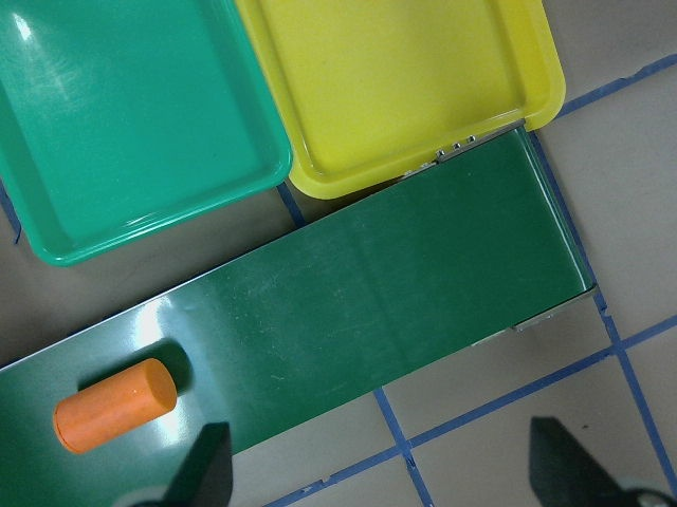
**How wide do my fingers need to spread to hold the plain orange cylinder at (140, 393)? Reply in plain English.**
My estimate is 0.044m.

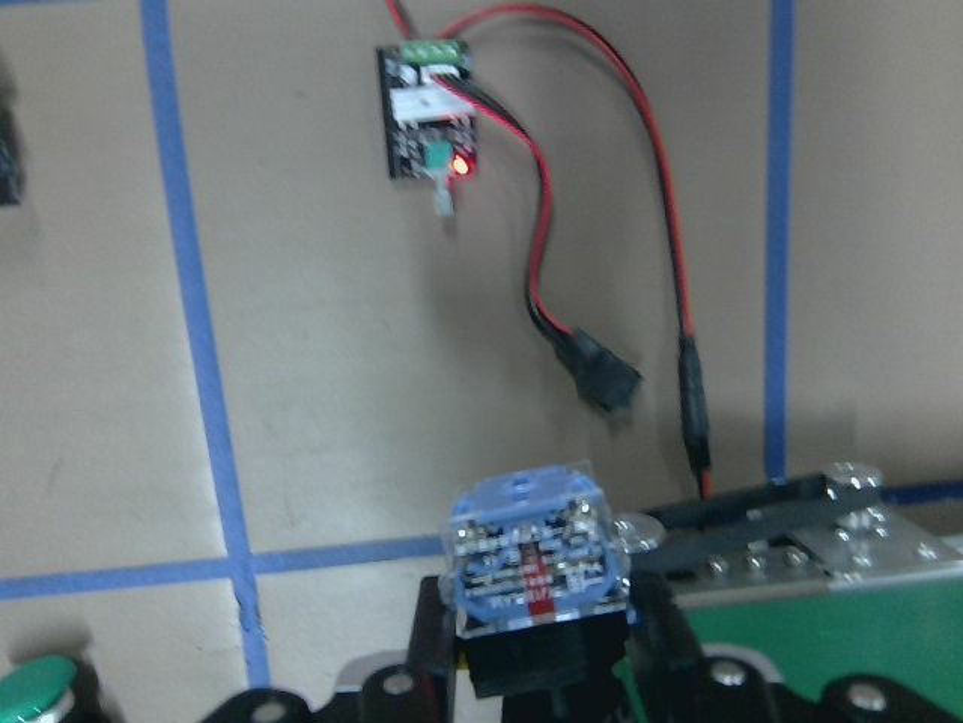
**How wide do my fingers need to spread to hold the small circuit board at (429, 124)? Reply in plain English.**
My estimate is 0.034m.

